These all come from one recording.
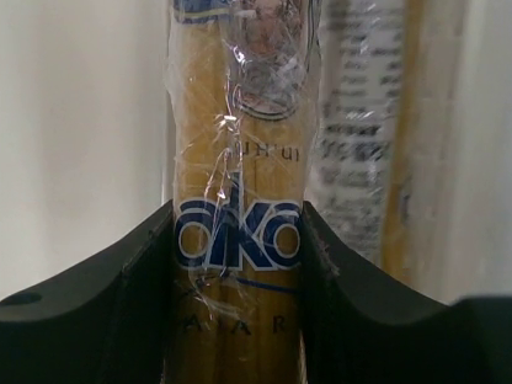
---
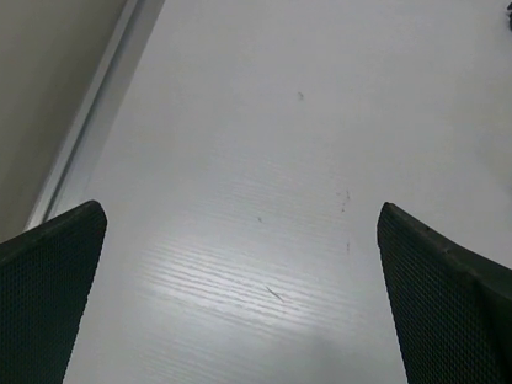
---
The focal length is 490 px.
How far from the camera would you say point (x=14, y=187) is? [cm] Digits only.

42.1

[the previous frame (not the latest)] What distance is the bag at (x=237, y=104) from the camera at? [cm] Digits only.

11.7

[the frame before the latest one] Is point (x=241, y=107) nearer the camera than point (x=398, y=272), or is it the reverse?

point (x=241, y=107)

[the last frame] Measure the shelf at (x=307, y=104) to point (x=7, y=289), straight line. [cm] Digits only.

34.9

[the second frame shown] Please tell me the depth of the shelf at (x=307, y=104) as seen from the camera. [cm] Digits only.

41.8

